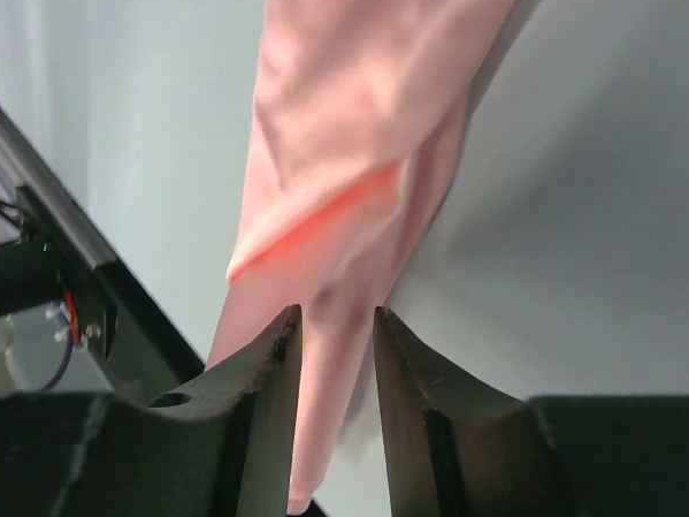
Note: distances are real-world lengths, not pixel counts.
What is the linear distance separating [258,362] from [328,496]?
0.18m

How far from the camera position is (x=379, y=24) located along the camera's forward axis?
0.14m

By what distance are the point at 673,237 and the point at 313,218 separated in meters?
0.11

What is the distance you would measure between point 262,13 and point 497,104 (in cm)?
10.8

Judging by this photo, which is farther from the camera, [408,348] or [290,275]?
[290,275]

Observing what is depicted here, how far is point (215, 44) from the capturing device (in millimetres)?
207

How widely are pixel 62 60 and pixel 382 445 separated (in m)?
0.34

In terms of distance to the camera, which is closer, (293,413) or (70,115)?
(293,413)

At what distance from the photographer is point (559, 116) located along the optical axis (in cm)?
12.1

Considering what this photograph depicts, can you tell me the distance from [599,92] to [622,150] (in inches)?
0.62

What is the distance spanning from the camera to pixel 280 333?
11.5 centimetres

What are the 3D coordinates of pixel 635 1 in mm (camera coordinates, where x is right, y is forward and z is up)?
(68, 105, 60)

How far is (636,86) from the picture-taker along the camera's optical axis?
0.356 ft

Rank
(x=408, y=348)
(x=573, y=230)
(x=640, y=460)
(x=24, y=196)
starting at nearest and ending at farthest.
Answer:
(x=640, y=460) → (x=408, y=348) → (x=573, y=230) → (x=24, y=196)

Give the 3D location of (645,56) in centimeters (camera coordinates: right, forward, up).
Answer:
(7.1, 10.6, 4.7)

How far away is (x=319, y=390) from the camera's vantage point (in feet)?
0.60

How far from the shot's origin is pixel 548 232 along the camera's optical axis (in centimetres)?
13.1

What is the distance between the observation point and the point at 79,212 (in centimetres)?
42.6

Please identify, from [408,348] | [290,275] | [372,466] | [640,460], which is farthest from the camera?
[372,466]

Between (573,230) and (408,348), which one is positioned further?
(573,230)

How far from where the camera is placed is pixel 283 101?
0.17 meters

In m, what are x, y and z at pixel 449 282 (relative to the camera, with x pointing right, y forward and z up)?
(0.036, 0.157, -0.008)

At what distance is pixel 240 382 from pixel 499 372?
0.10 metres
